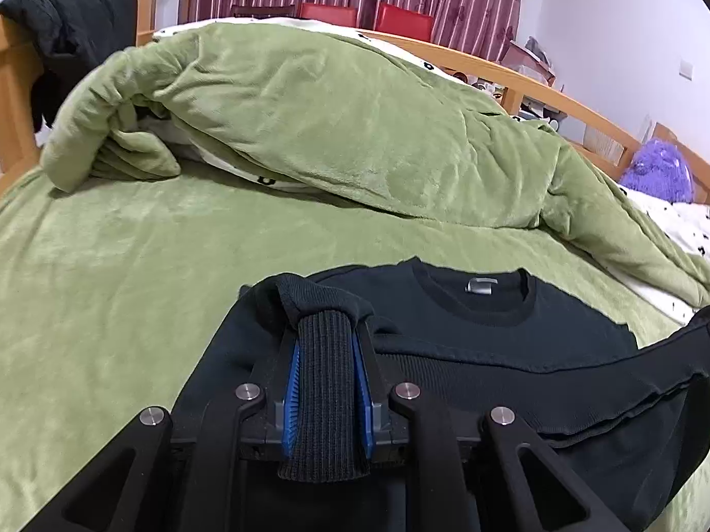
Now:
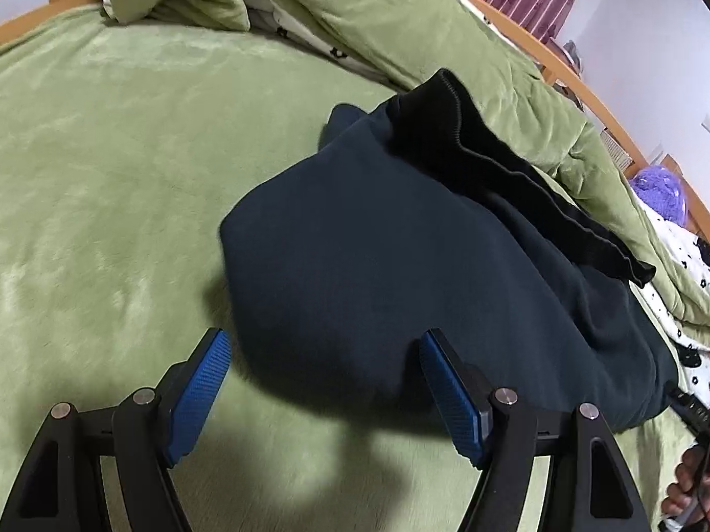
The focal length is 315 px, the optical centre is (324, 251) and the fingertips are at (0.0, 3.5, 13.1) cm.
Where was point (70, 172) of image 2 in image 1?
[43, 403]
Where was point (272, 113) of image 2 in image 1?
[189, 306]
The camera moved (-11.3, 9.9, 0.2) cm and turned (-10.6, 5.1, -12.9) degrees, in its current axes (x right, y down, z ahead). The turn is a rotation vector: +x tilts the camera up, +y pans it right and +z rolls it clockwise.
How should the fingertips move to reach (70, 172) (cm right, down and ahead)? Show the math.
Match in image 1: (43, 403)
Lens distortion: too large to triangulate
Depth ≈ 15.8 cm
Right of the camera ≈ -17.4 cm
Down from the camera ≈ -5.4 cm
Offset = (right, down, depth) − fingertips = (-17.4, -5.4, 15.8) − (0.0, 3.5, 13.1) = (-17.4, -8.9, 2.7) cm
Would closing now pinch that exact spot? no
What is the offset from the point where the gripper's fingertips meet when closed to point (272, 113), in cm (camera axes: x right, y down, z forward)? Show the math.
Match in image 1: (189, 306)
Lens distortion: too large to triangulate
Depth ≈ 27.1 cm
Right of the camera ≈ -4.8 cm
Down from the camera ≈ -12.9 cm
Offset = (right, down, depth) − fingertips = (-4.8, -12.9, 27.1) − (0.0, 3.5, 13.1) = (-4.8, -16.4, 14.0) cm
Would closing now pinch that exact spot? no
